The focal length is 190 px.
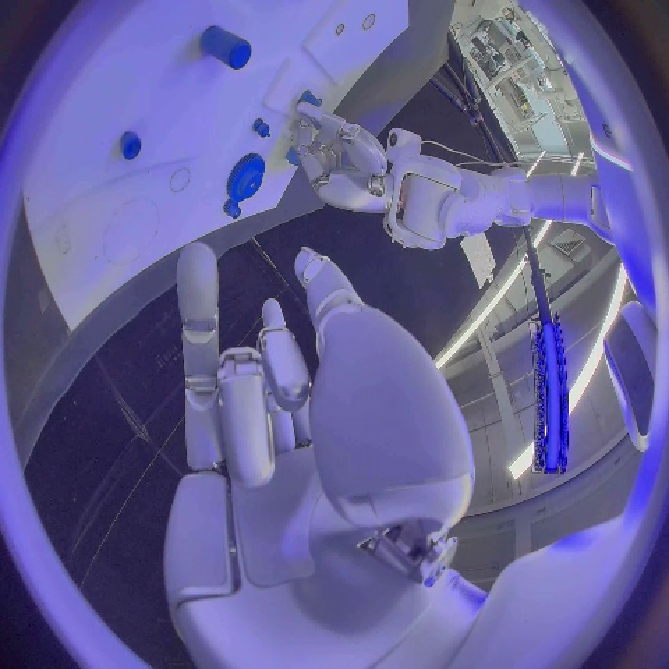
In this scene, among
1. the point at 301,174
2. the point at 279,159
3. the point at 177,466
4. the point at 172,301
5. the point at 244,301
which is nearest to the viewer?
the point at 279,159

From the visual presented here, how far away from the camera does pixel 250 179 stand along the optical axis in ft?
0.66

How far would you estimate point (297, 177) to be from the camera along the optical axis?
355mm

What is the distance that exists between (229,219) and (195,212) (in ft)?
0.28

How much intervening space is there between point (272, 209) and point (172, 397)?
2.026 ft

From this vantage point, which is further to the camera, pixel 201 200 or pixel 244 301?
pixel 244 301

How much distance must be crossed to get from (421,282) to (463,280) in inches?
12.15

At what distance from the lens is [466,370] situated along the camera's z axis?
2.42 meters

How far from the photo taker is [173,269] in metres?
0.22

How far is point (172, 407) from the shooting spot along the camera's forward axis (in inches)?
20.33

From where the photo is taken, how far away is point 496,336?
2.21 metres

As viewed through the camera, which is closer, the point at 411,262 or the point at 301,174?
the point at 301,174

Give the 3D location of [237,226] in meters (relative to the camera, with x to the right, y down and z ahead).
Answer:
(-0.171, -0.163, 0.306)

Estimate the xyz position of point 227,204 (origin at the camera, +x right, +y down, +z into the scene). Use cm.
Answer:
(-14.3, -14.9, 22.0)

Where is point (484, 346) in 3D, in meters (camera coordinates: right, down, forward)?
(2.229, 0.135, 2.136)

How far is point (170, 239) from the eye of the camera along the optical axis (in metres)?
0.17

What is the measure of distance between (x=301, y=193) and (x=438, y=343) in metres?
1.13

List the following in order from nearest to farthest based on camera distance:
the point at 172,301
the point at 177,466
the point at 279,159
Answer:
1. the point at 279,159
2. the point at 177,466
3. the point at 172,301

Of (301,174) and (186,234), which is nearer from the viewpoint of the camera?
(186,234)

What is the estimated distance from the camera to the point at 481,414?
2114 mm

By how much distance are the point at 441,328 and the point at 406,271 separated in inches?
16.09

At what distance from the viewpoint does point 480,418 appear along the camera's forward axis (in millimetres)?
2114

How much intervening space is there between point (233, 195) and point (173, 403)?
2.101ft
